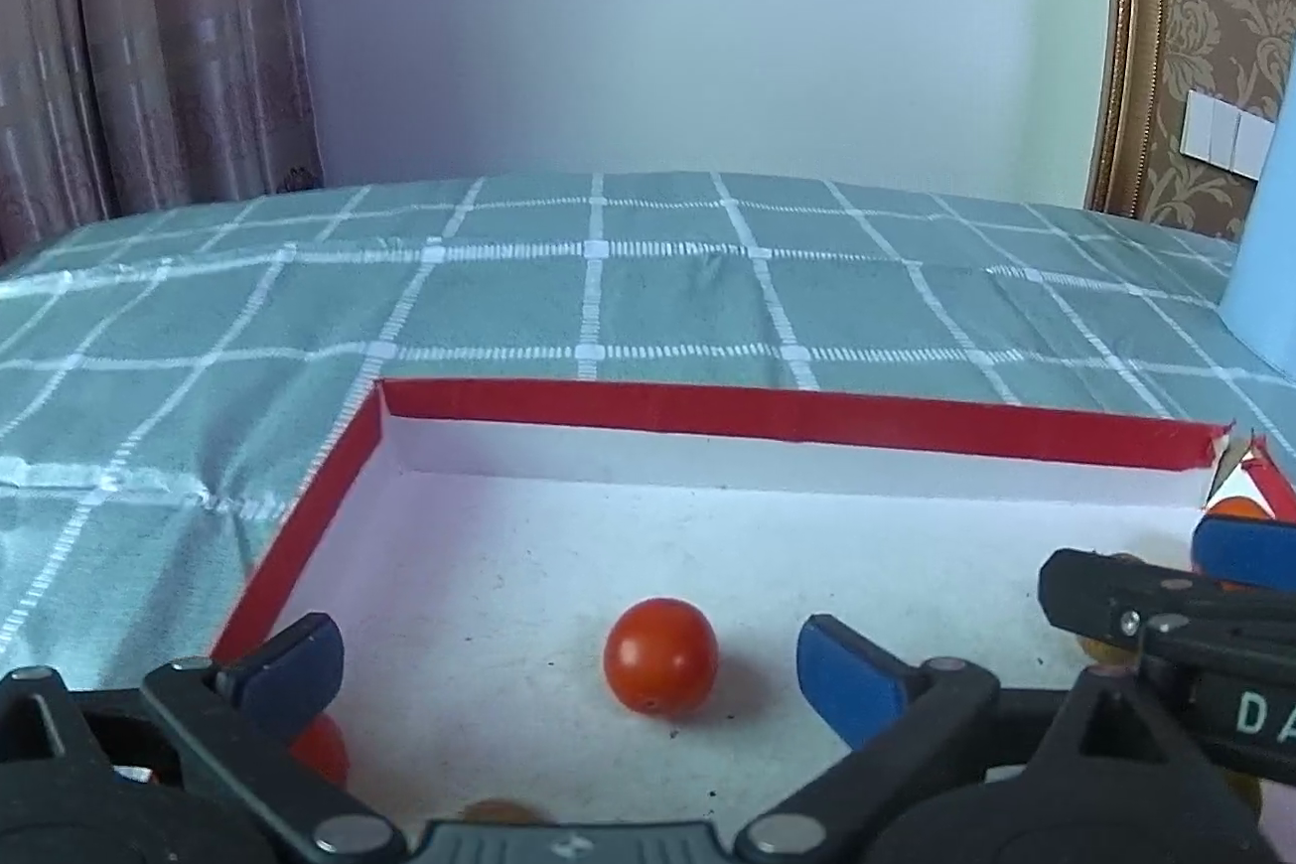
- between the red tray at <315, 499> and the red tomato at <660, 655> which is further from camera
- the red tray
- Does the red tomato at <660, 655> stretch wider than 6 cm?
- no
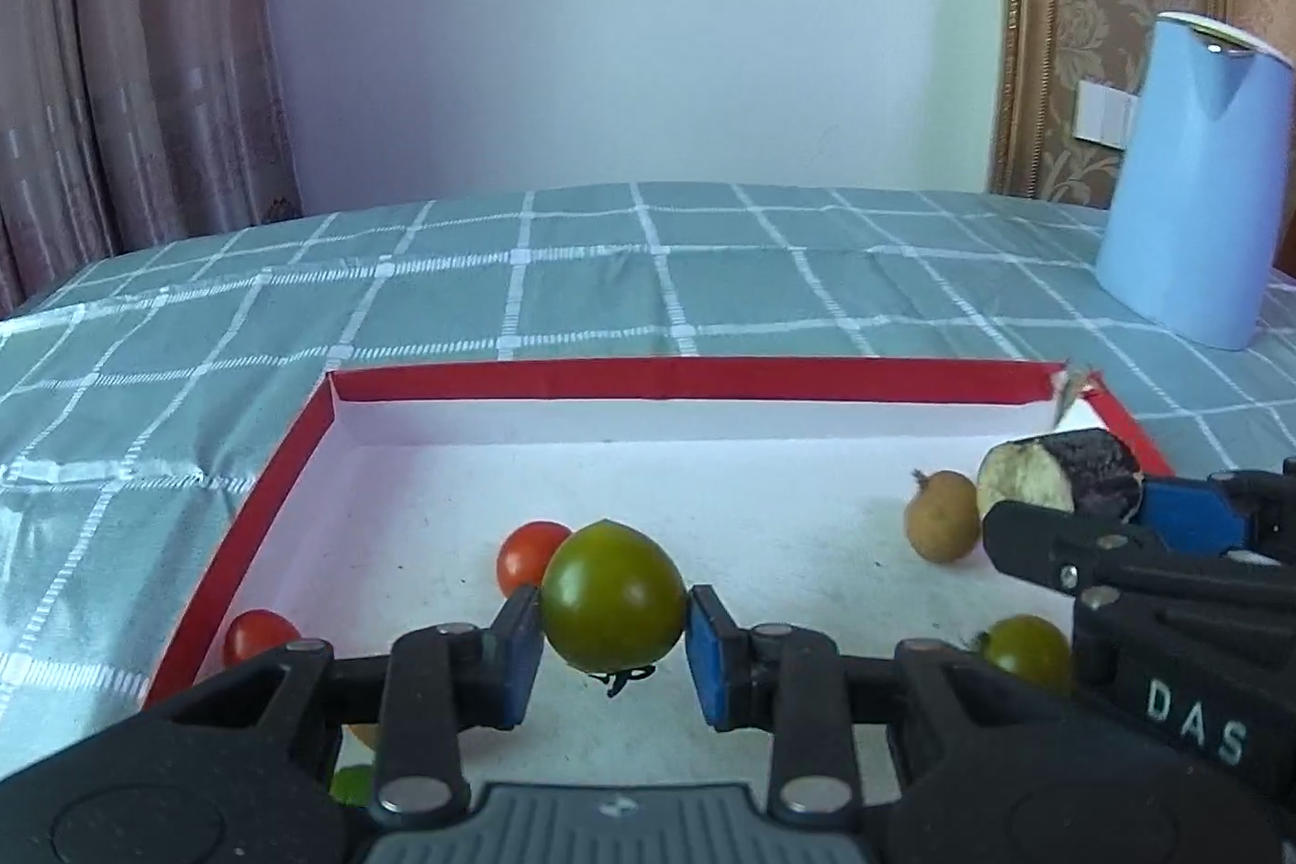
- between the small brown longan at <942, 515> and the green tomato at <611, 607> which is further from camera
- the small brown longan
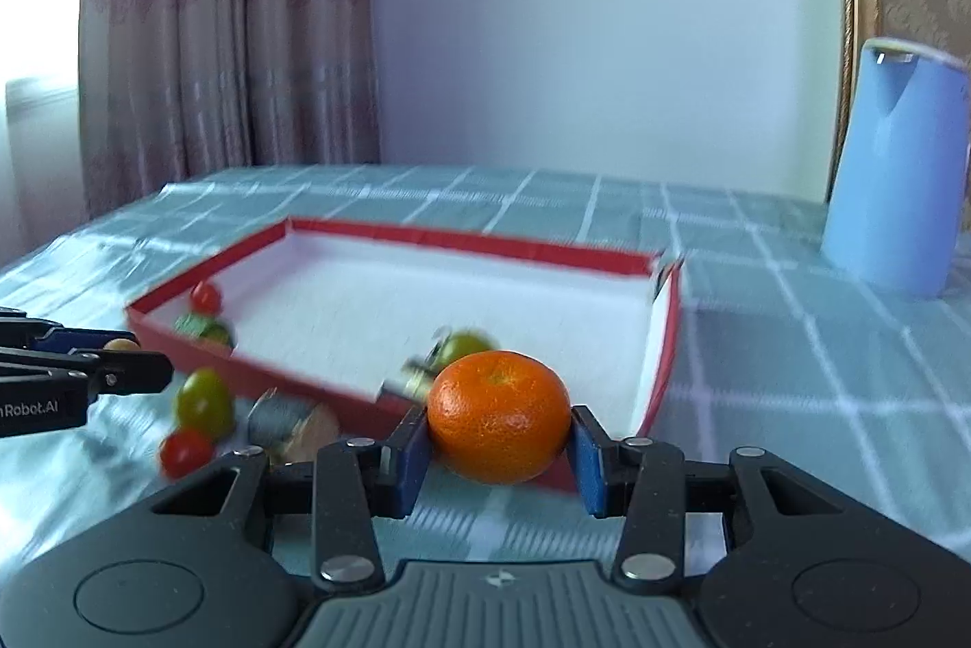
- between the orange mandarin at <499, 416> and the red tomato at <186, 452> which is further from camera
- the red tomato
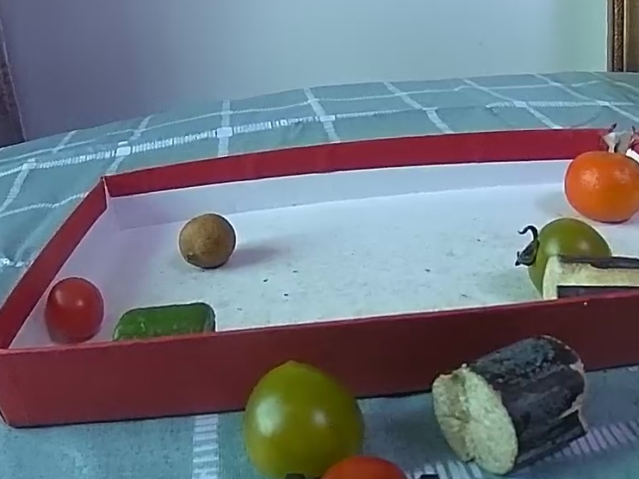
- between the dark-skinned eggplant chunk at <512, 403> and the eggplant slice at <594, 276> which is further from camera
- the eggplant slice
